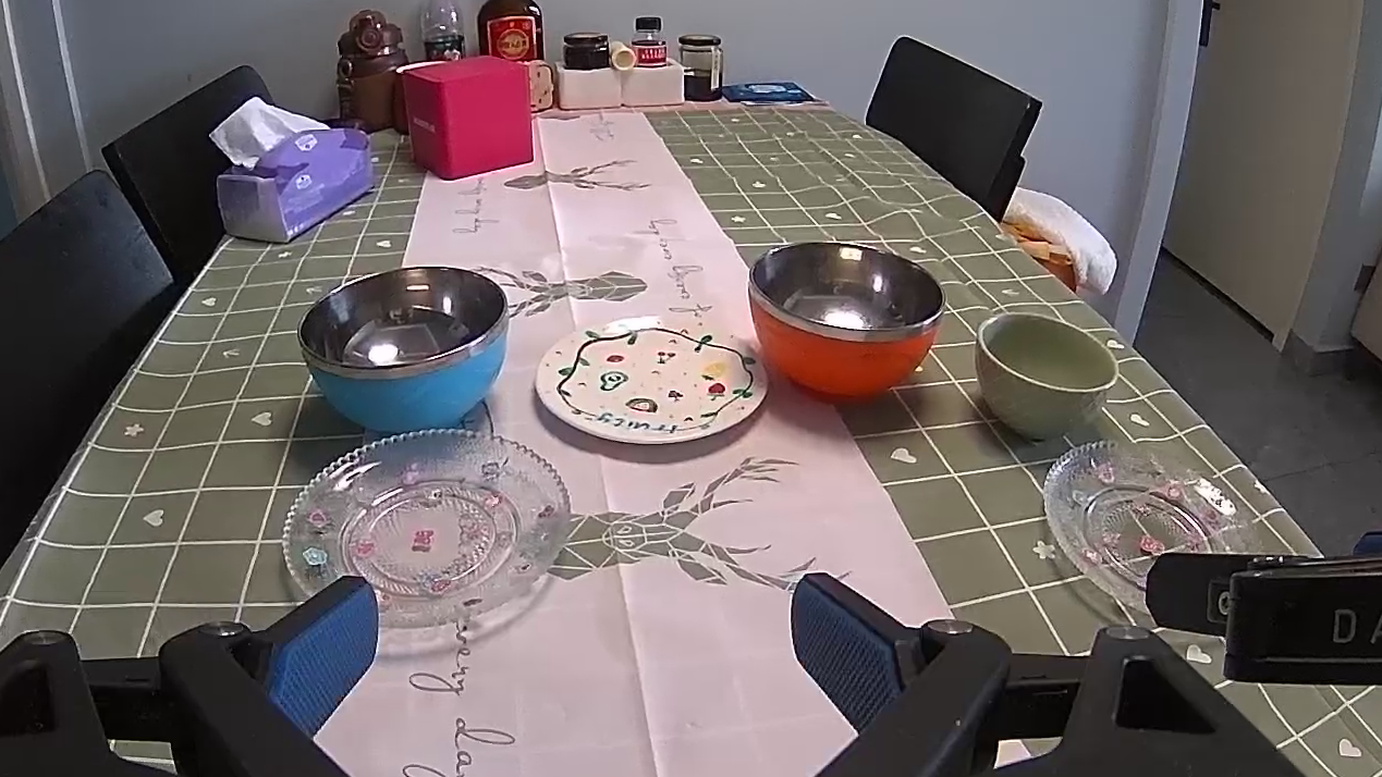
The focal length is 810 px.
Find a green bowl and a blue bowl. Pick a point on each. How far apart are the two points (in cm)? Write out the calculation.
Green bowl: at (1042, 387), depth ~ 42.3 cm
Blue bowl: at (394, 378), depth ~ 43.8 cm
Gap across the image ~ 37.3 cm
Depth gap = 43.8 - 42.3 = 1.5 cm
Straight-line distance = sqrt(gap across the image**2 + depth gap**2) = sqrt(37.3**2 + 1.5**2) = 37.3 cm
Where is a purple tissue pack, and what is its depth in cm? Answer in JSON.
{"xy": [316, 171], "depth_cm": 79.2}
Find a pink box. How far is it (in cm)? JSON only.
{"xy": [467, 112], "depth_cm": 88.1}
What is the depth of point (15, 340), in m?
0.498
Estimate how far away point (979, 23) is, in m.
1.215
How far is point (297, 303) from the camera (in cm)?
66.2
